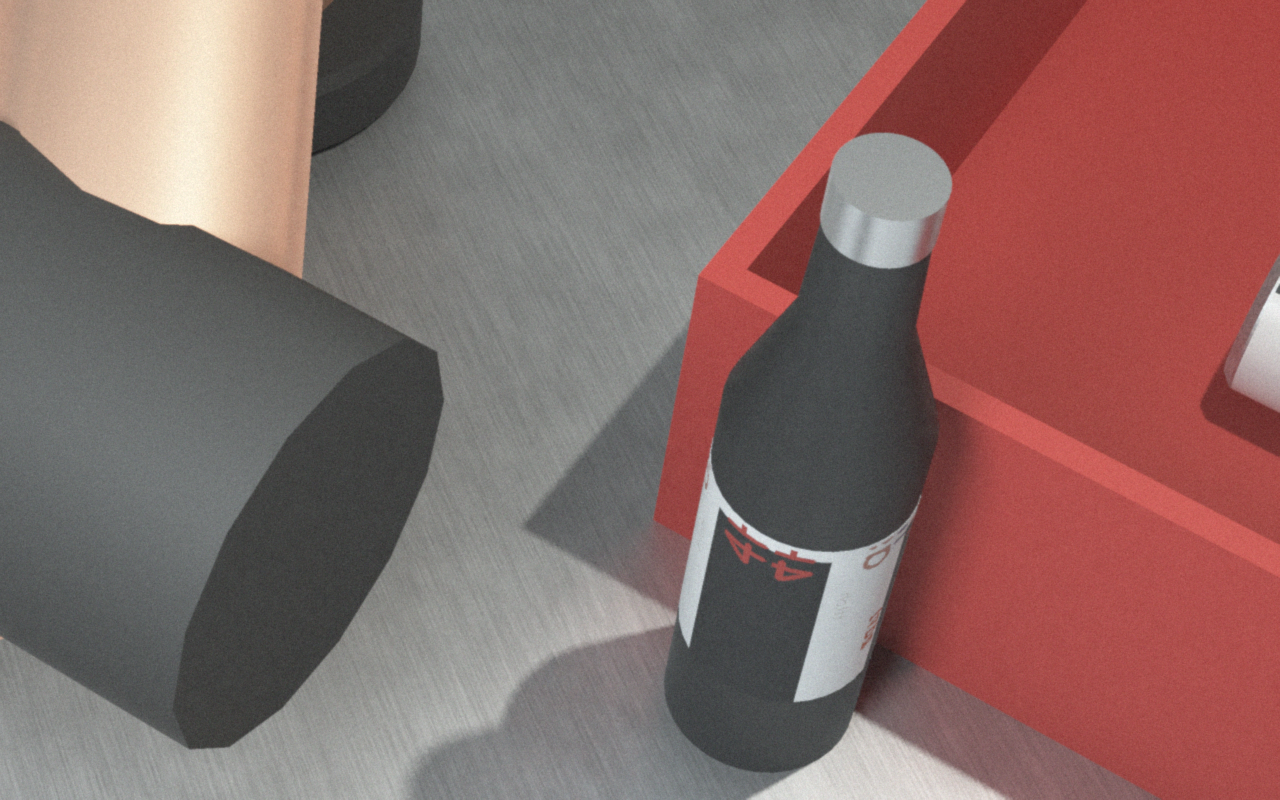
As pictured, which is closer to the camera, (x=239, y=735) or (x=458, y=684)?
(x=239, y=735)

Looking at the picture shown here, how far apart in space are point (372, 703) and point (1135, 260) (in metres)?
0.332

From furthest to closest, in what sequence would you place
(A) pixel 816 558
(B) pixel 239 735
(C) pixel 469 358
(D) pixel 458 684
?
(C) pixel 469 358 → (D) pixel 458 684 → (A) pixel 816 558 → (B) pixel 239 735

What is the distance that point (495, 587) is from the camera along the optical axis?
84.8 centimetres

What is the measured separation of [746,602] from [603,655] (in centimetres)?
9.5

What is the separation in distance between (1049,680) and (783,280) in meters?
0.147

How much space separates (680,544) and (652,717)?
0.221ft

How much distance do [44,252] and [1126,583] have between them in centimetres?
33.6

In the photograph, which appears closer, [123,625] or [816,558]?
[123,625]

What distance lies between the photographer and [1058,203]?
3.211 feet

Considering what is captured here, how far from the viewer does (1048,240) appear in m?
0.966

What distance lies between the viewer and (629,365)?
91.2 cm

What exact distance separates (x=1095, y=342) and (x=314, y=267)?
0.274 meters

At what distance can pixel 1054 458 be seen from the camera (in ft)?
2.459

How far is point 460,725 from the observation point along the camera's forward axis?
0.814m

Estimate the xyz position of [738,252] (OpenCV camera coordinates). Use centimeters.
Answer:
(2.9, -4.3, 78.6)

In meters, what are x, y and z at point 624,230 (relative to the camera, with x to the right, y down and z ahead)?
(-0.006, -0.060, 0.951)

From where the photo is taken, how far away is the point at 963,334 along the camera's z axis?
93.3 centimetres

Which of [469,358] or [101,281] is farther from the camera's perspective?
[469,358]

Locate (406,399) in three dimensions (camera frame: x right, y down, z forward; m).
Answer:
(-0.054, 0.000, 0.616)

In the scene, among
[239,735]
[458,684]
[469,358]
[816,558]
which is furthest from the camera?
[469,358]

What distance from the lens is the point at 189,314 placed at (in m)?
0.581

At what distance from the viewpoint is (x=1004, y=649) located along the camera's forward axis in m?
0.817
